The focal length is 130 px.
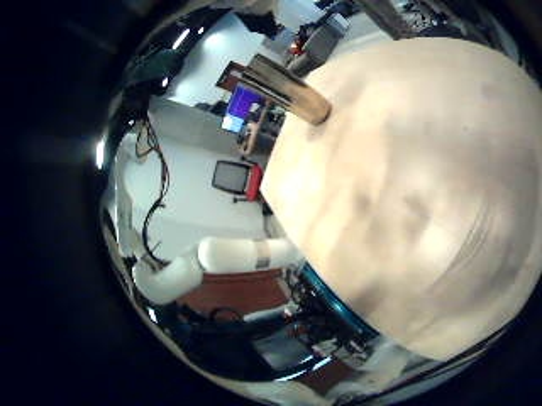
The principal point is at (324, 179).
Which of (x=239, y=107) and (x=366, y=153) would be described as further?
(x=239, y=107)

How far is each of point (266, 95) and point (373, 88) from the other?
0.29m

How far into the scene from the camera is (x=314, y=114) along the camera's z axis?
1.184 ft

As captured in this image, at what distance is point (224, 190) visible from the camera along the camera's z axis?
1.51 metres

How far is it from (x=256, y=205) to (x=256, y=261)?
80.95 inches

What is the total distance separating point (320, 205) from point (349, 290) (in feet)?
0.70

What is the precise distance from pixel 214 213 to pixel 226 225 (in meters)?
0.24

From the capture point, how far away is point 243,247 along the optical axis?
290 millimetres

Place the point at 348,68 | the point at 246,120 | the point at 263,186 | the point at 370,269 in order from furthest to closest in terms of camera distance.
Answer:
the point at 246,120, the point at 263,186, the point at 348,68, the point at 370,269

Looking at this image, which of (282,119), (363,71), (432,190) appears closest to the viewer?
(432,190)

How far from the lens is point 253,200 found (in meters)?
1.47

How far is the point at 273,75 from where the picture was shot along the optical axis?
9.64 inches

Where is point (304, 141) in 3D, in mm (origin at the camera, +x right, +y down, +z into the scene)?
(-79, -140, 457)

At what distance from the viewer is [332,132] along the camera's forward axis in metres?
0.36

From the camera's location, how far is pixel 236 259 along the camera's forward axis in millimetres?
255

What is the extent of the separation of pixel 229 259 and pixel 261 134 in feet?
7.99

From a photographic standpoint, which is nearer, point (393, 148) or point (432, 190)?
point (432, 190)

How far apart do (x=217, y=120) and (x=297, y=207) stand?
244.3 cm

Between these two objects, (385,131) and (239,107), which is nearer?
(385,131)

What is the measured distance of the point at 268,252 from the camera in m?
0.33

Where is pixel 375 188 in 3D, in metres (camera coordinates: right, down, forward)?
(0.097, 0.019, 0.236)

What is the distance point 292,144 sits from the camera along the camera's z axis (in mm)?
519

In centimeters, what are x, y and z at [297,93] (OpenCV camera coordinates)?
(-7.6, -23.1, 30.1)
